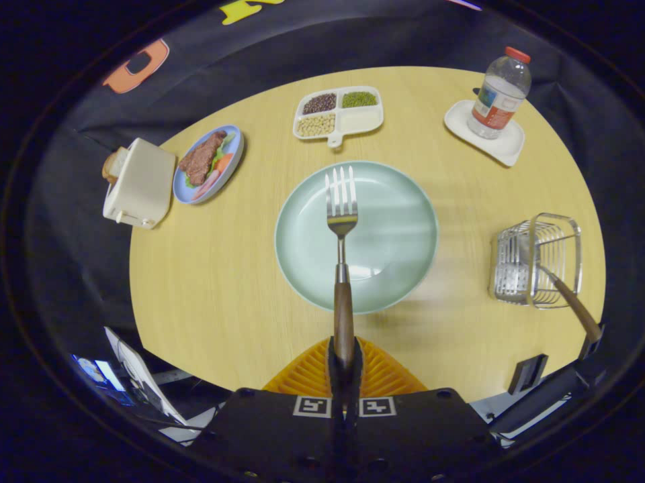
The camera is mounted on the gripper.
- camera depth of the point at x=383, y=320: 238 mm.
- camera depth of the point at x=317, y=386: 78 mm.
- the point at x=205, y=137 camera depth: 389 mm.
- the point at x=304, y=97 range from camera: 349 mm.
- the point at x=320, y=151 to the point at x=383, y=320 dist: 298 mm.
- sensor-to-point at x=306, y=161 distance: 324 mm.
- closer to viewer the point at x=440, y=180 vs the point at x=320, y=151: The point at x=440, y=180.
